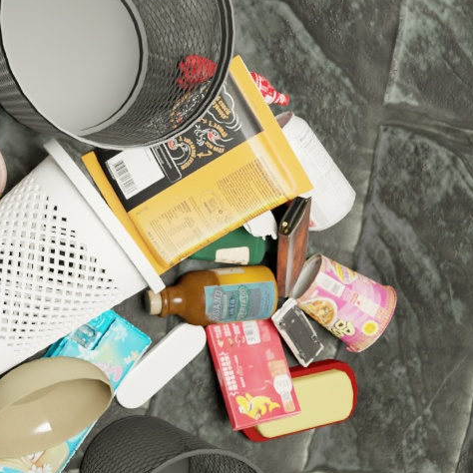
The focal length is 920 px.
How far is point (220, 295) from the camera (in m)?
1.065
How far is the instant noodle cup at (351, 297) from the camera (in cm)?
116.1
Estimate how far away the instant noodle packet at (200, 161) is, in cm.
101.0
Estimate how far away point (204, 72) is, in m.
1.065
